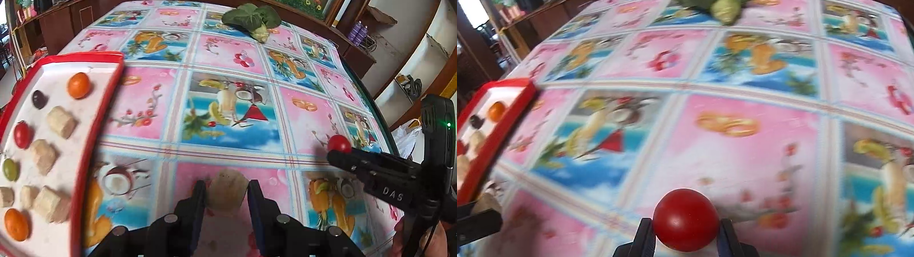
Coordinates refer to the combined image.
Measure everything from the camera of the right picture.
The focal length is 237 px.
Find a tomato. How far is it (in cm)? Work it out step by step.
Position in the image: (686, 225)
Edge pixels: (661, 242), (709, 199)
Size in the image = √((709 − 661)² + (242 − 199)²) = 64 px
Real size ≈ 3.0 cm
Distance = focal length × real size / size in the image = 237 × 3.0 / 64 = 11.1 cm
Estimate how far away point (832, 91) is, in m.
0.191
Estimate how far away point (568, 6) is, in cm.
109.6
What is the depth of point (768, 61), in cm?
23.2
